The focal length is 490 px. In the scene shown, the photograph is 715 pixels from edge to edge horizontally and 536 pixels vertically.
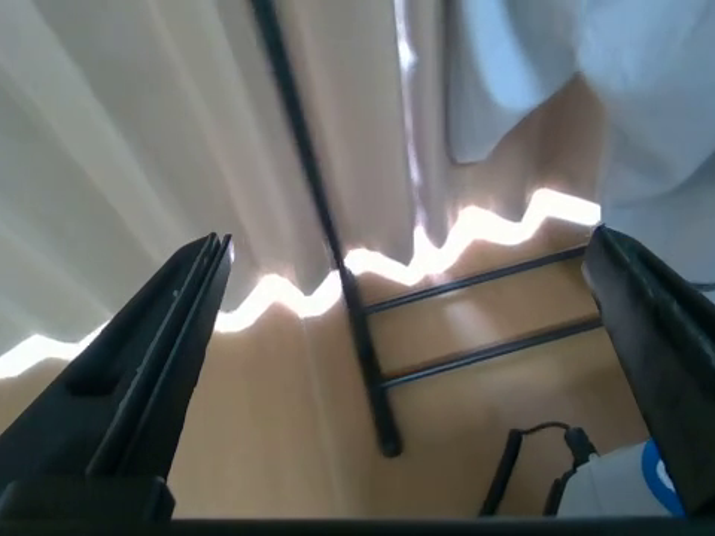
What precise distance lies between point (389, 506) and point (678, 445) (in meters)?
0.776

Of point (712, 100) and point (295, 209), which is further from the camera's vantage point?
point (295, 209)

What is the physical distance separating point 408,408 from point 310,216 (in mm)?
403

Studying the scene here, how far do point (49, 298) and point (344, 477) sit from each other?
65.1cm

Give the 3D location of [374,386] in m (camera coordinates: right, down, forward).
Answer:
(0.033, 0.222, 0.917)

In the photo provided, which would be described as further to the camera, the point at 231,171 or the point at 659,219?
the point at 231,171

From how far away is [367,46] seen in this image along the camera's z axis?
665 mm

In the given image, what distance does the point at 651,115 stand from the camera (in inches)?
17.86

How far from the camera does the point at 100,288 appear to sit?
0.957 m

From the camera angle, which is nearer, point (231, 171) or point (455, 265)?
point (231, 171)

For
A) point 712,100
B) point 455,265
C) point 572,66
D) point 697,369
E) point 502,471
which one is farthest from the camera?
point 455,265

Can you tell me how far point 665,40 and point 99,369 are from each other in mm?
481

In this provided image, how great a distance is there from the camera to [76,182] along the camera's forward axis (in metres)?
0.768

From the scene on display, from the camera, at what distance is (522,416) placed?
85.2 centimetres

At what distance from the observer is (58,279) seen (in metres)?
0.906

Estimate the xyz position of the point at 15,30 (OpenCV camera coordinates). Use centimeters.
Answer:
(-38.7, -26.9, 55.8)

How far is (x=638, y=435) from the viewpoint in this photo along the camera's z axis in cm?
79.9

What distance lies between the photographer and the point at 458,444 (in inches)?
33.33

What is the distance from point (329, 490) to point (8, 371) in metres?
0.773

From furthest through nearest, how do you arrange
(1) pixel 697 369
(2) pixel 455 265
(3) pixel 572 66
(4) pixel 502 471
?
(2) pixel 455 265
(4) pixel 502 471
(3) pixel 572 66
(1) pixel 697 369

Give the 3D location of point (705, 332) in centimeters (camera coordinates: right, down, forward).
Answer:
(8.9, 1.7, 12.1)

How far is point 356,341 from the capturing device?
97.8 cm

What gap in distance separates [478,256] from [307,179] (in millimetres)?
558
